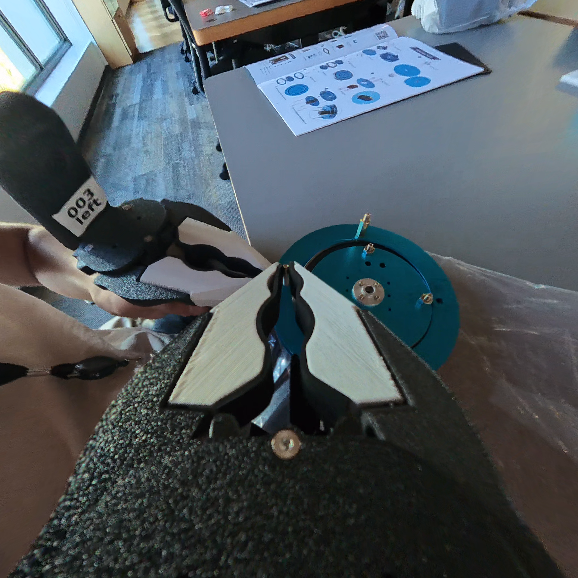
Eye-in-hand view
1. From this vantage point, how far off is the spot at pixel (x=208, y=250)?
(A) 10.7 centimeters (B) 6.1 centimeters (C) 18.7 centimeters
C
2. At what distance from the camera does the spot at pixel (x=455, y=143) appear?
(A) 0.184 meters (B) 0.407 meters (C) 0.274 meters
C
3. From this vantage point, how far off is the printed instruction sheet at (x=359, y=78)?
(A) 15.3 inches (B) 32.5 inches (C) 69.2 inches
A
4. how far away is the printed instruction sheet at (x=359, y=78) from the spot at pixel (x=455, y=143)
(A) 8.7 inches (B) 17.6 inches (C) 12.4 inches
A
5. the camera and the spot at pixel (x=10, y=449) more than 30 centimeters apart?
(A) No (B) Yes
A
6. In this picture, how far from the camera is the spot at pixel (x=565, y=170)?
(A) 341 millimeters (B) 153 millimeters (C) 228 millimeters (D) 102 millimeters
C
